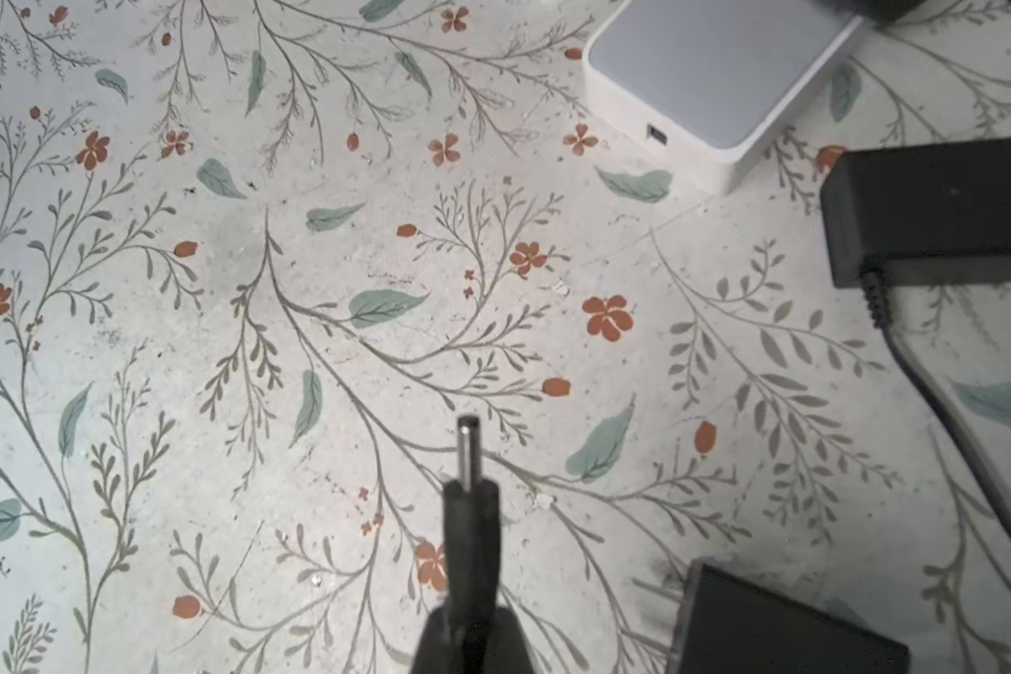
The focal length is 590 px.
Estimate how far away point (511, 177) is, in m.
0.229
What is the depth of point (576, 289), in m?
0.209
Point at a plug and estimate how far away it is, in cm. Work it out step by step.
Position in the image: (936, 216)
Edge pixels: (933, 145), (944, 284)
Span in pixels = sqrt((944 - 933)^2 + (284 - 145)^2) = 139 px
Physical span: about 3.9 cm
Depth = focal length * physical span / span in pixels = 590 * 3.9 / 139 = 16.6 cm
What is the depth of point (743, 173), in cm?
20.3
